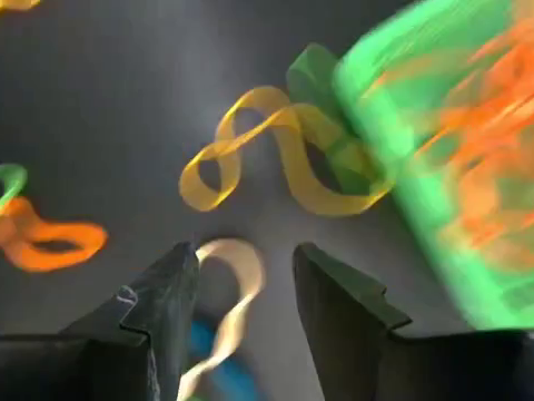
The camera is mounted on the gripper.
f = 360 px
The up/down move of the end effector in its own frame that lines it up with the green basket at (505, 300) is 52 millimeters down.
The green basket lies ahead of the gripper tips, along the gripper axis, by 51 millimeters.
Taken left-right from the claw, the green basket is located 131 millimeters to the right.
